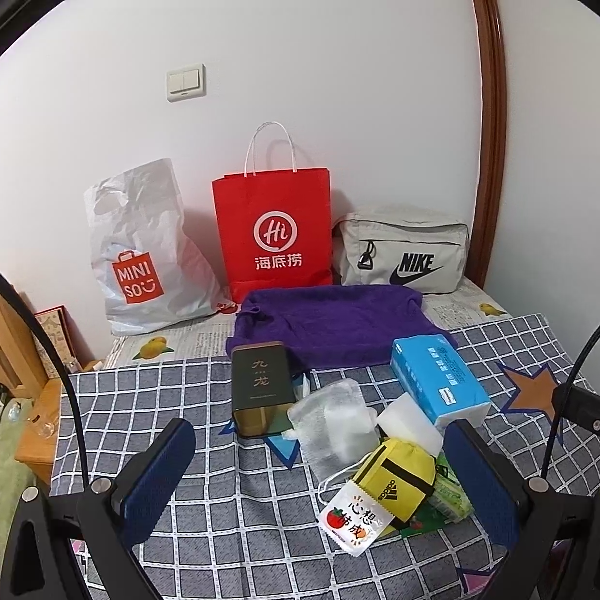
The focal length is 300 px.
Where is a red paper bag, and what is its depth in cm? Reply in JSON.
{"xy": [272, 215], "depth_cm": 53.5}
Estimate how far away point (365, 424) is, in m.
0.309
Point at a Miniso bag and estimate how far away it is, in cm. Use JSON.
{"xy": [154, 278], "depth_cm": 46.7}
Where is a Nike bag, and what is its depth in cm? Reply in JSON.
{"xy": [407, 245], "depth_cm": 61.6}
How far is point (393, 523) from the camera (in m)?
0.248
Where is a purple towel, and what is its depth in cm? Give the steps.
Location: (329, 326)
Endpoints: (234, 332), (430, 321)
Apparent size = √((430 − 234)² + (332 − 321)²) = 196 px
Physical size ≈ 34.4 cm
Depth = focal length × physical size / apparent size = 300 × 34.4 / 196 = 52.7 cm
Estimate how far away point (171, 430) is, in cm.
9.2
